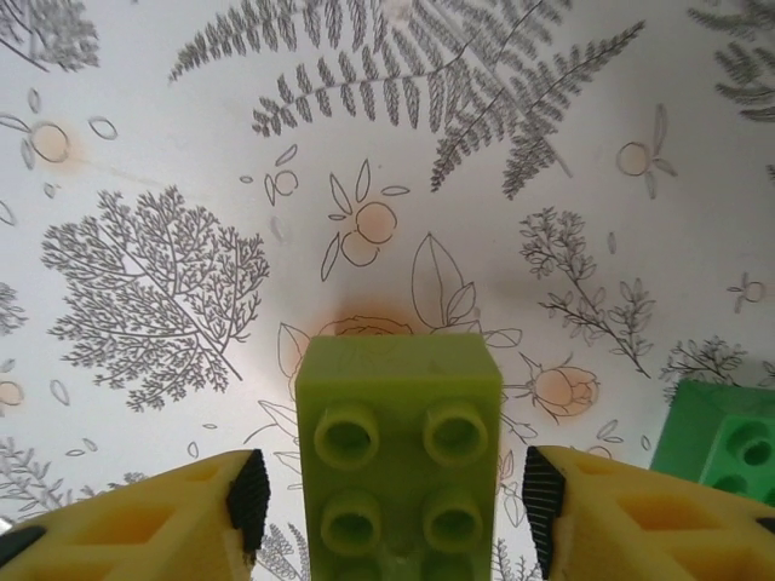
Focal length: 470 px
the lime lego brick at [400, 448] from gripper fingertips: 2cm
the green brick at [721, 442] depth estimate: 12cm
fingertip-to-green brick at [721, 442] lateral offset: Right by 8cm
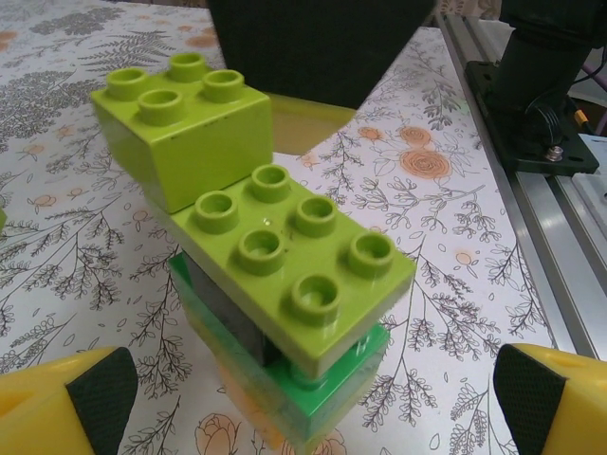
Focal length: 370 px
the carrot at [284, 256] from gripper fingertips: 4cm
